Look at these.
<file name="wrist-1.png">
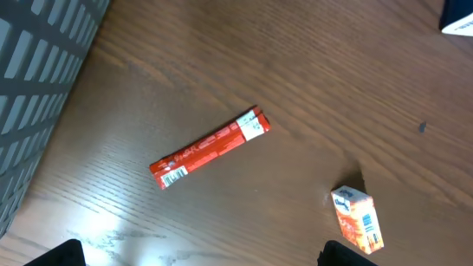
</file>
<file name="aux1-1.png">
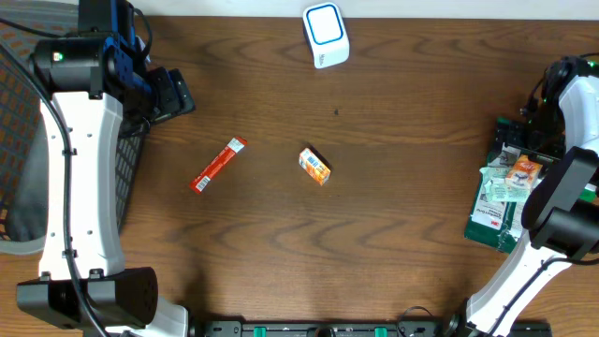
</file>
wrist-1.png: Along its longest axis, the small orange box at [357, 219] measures 88 mm.
